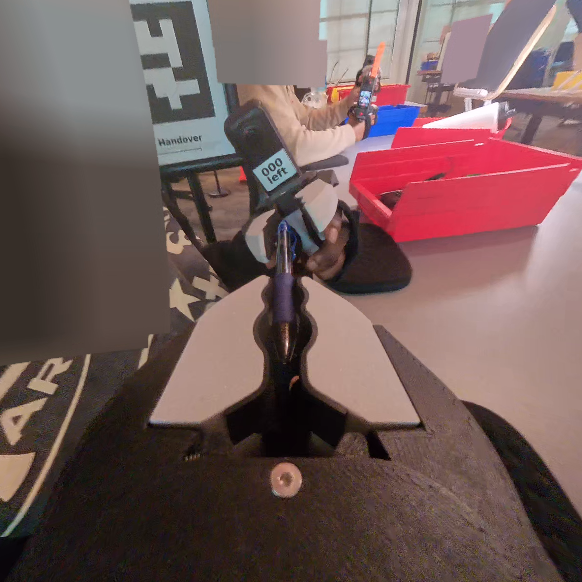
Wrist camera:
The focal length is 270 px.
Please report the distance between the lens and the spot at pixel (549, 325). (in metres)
Its depth is about 0.297 metres.
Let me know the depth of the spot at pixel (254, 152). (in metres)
It's 0.269 metres away.
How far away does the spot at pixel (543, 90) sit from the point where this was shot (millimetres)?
Roughly 2255 millimetres.
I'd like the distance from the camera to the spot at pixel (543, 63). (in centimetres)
The camera is 357.1 centimetres from the spot at pixel (543, 63).
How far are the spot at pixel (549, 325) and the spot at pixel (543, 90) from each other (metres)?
Best guess: 3.128 metres.
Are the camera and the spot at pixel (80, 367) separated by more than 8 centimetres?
yes
